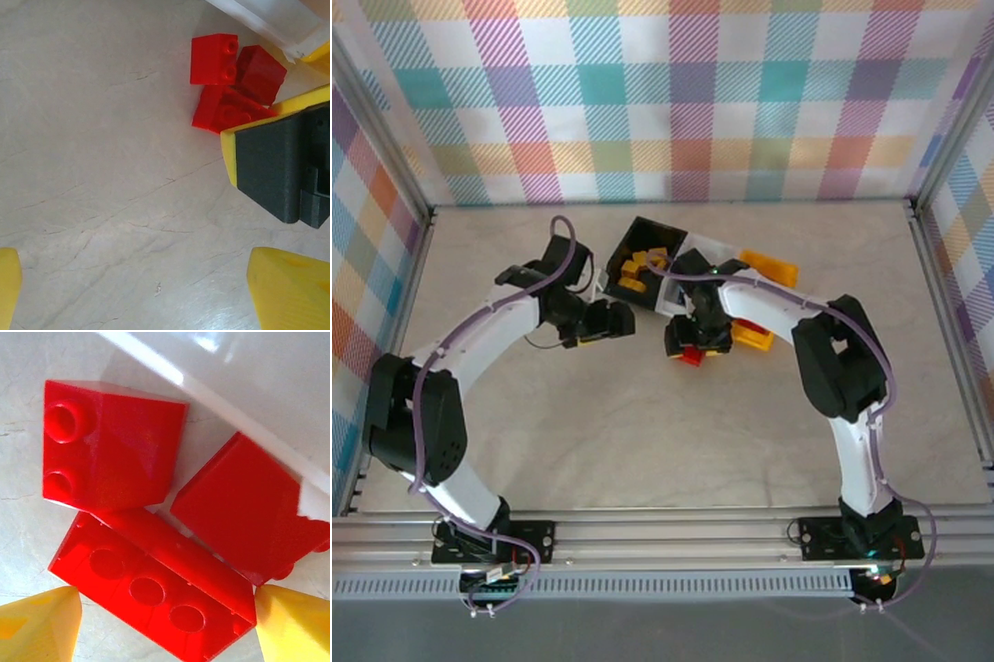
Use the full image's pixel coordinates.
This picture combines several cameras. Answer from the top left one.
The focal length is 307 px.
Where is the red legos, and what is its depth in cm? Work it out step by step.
Position in the image: (230, 81)
Edges: (213, 84), (215, 33)
Size in the image = √((215 − 213)² + (84 − 33)²) = 51 px
Actual size ≈ 3.2 cm
Depth = focal length × actual size ÷ size in the image = 307 × 3.2 ÷ 51 = 19.3 cm
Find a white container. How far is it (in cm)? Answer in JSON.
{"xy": [244, 0], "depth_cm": 18.2}
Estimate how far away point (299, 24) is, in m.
0.200
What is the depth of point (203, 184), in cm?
24.5
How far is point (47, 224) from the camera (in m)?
0.195
